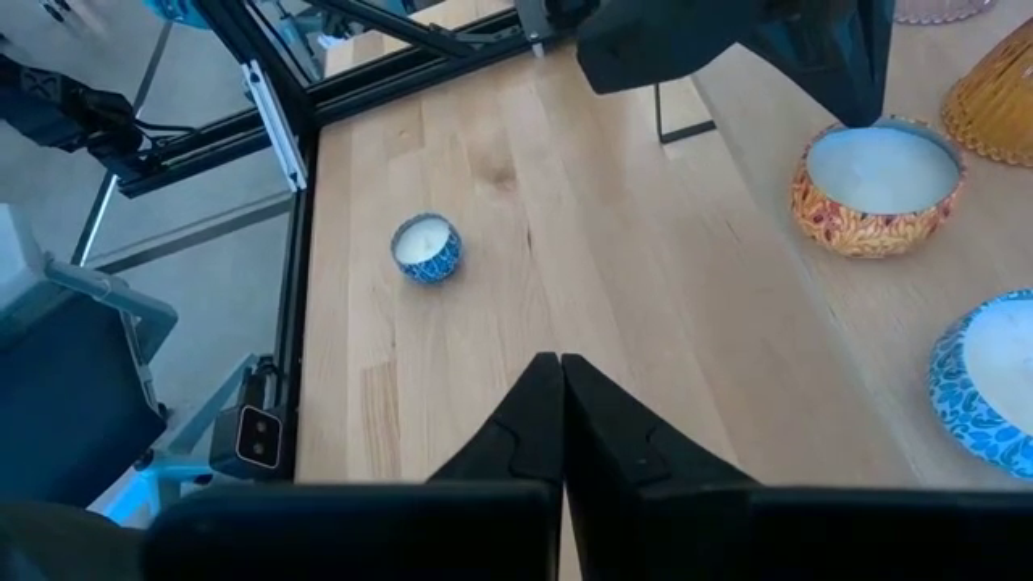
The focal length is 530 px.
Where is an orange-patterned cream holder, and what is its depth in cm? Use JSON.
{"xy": [880, 171], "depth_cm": 22.0}
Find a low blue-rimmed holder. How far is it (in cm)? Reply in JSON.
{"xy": [425, 241], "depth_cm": 47.5}
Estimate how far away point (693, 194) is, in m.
0.458
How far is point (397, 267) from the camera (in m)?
0.512
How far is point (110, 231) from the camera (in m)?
2.202
